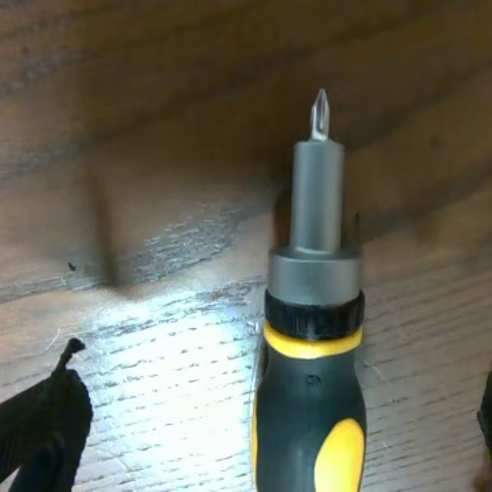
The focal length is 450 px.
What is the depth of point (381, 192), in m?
0.12
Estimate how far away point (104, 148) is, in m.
0.11
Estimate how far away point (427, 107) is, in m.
0.11
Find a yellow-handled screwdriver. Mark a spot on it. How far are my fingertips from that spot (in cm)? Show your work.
Where the fingertips would meet: pixel (280, 407), depth ≈ 9.5 cm
Yellow-handled screwdriver: pixel (308, 414), depth ≈ 10.3 cm
Forward = object depth - fingertip depth = 10.3 - 9.5 = 0.8 cm
Right of the fingertips ≈ 0.6 cm
Down from the fingertips ≈ 0.5 cm
Total distance = sqrt(forward^2 + right^2 + down^2) = sqrt(0.8^2 + 0.6^2 + 0.5^2) = 1.1 cm
